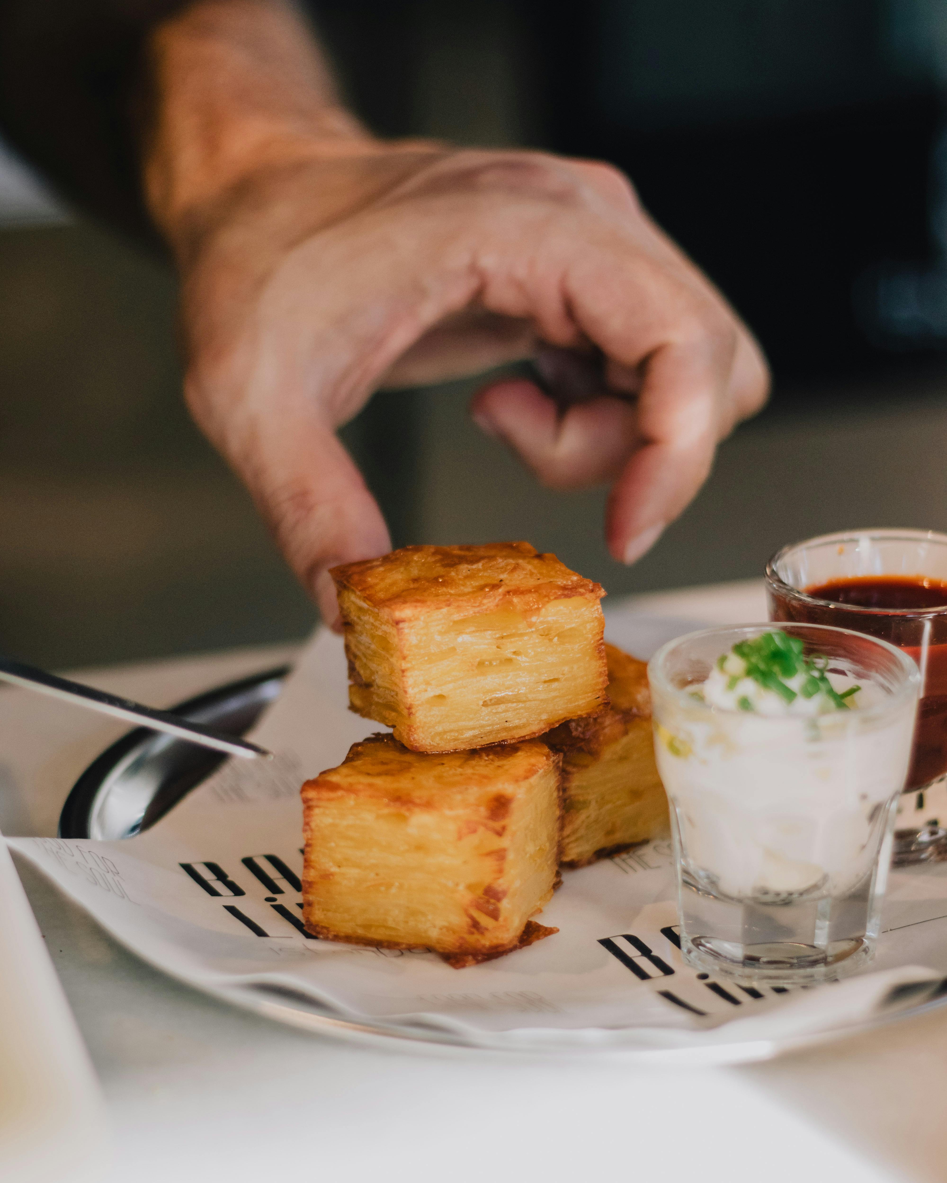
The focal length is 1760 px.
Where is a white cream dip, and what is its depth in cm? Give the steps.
Position in the image: (780, 783)
Opposite edges: (667, 790), (903, 774)
Apparent size = √((903 - 667)² + (790 - 774)²) = 237 px
Physical size ≈ 4.2 cm
Depth = focal length · physical size / apparent size = 1760 · 4.2 / 237 = 31.2 cm
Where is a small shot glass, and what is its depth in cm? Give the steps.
Position in the image: (783, 808)
Opposite edges: (775, 982), (790, 624)
Apparent size = √((790 - 775)² + (982 - 624)²) = 358 px
Physical size ≈ 6.5 cm
Depth = focal length · physical size / apparent size = 1760 · 6.5 / 358 = 32.0 cm
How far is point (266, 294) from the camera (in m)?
0.456
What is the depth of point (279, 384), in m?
0.444
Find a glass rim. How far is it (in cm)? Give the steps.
Position in the image: (778, 627)
Opposite edges: (648, 663), (920, 677)
Apparent size = √((920 - 648)² + (677 - 663)²) = 272 px
Physical size ≈ 4.9 cm
Depth = focal length · physical size / apparent size = 1760 · 4.9 / 272 = 31.7 cm
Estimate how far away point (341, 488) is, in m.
0.425
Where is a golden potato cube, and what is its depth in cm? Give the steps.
Position in the image: (471, 644)
Opposite edges: (346, 634), (604, 653)
Apparent size = √((604 - 346)² + (653 - 634)²) = 259 px
Physical size ≈ 5.0 cm
Depth = focal length · physical size / apparent size = 1760 · 5.0 / 259 = 34.0 cm
